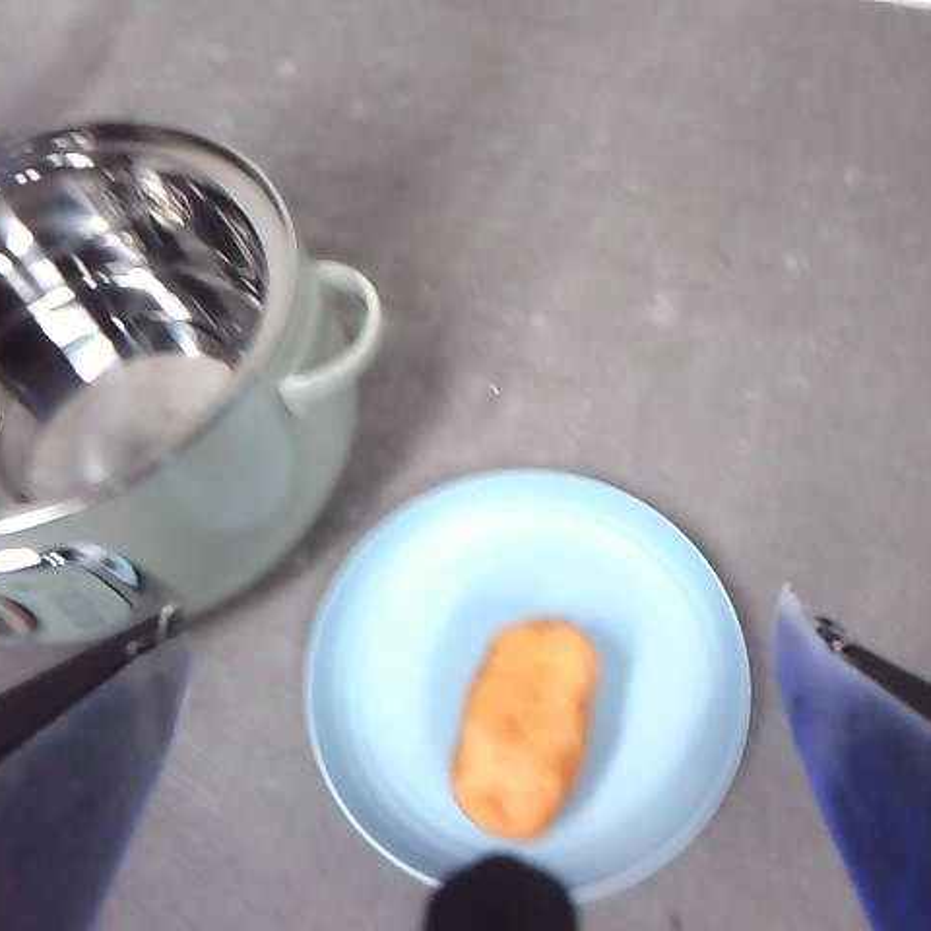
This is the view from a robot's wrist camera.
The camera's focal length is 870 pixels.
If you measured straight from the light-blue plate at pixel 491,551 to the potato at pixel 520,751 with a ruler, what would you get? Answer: Approximately 4.7 inches
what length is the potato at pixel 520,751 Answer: Approximately 3.4 inches
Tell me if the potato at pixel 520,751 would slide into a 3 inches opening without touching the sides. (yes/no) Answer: Yes
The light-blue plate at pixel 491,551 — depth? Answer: Approximately 17.5 inches
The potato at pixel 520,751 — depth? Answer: Approximately 13.7 inches
